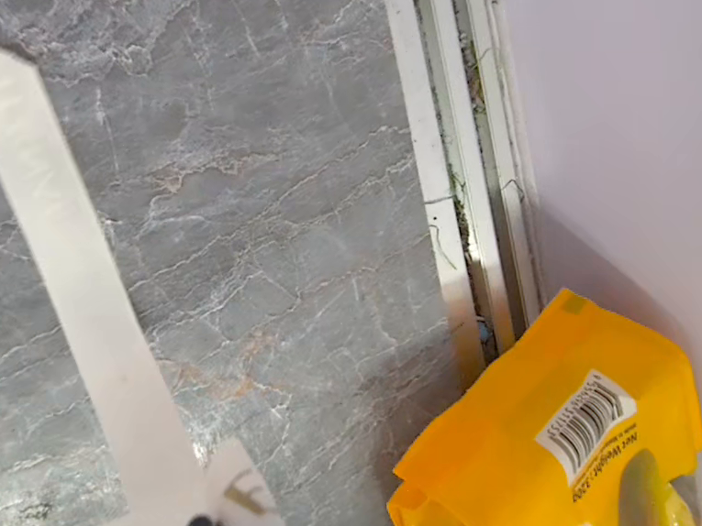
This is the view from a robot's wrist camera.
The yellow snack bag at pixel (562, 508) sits 26 centimetres from the camera.
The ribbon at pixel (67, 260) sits 21 centimetres from the camera.
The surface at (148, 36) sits 21 centimetres from the camera.
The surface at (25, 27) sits 19 centimetres from the camera.
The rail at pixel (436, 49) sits 28 centimetres from the camera.
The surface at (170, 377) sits 24 centimetres from the camera.
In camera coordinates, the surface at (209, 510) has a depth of 9 centimetres.
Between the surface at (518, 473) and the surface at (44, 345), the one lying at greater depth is the surface at (518, 473).
